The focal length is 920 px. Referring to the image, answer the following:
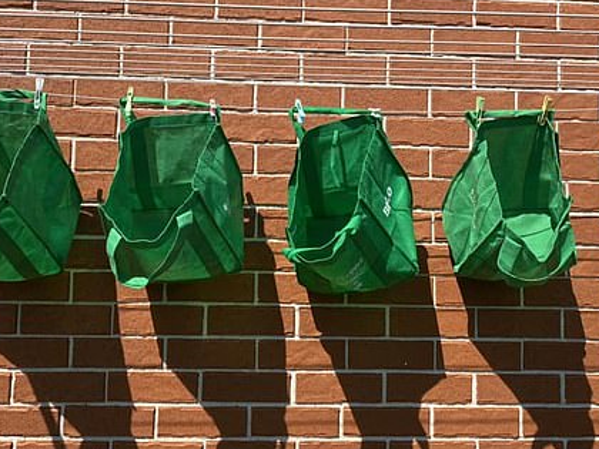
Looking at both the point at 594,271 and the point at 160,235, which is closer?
the point at 160,235

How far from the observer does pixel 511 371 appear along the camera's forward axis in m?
2.56

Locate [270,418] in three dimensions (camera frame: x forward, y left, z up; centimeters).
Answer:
(249, 8, -52)

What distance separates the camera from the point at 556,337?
102 inches

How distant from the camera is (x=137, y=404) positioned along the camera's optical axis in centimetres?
247

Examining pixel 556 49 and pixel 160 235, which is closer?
pixel 160 235

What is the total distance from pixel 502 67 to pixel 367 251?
0.70 metres

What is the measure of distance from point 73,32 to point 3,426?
106cm

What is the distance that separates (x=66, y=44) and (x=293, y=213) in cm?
74

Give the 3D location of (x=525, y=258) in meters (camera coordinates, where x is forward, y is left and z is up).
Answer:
(2.27, -0.55, -0.08)

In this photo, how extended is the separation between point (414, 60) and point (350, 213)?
0.48 meters

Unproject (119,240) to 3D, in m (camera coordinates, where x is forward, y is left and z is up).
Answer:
(2.20, 0.44, -0.04)

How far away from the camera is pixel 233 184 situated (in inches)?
92.0

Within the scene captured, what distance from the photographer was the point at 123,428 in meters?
2.46

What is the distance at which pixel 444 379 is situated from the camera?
8.33ft

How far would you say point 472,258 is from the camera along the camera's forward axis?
7.76 ft

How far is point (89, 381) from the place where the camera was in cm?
246

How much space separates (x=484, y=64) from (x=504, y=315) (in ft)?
2.29

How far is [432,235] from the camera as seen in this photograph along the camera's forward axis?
2.58 metres

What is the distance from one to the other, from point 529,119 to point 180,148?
0.92 m
